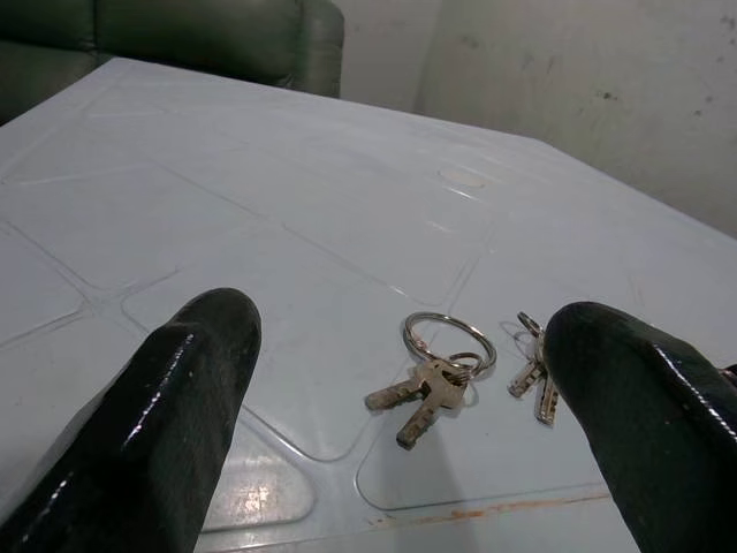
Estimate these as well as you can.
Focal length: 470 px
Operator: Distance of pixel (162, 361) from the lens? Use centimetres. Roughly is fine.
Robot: Looks like 7 cm.
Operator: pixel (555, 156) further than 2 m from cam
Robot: nope
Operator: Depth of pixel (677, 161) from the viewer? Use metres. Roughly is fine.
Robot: It's roughly 0.84 m from the lens.
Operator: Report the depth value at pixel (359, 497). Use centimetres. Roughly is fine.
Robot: 13 cm from the camera.
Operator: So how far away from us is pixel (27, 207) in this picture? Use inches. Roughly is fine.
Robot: Pixel (27, 207) sits about 9 in away.
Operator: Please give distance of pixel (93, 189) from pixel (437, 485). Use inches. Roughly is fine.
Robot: They're about 10 in apart.
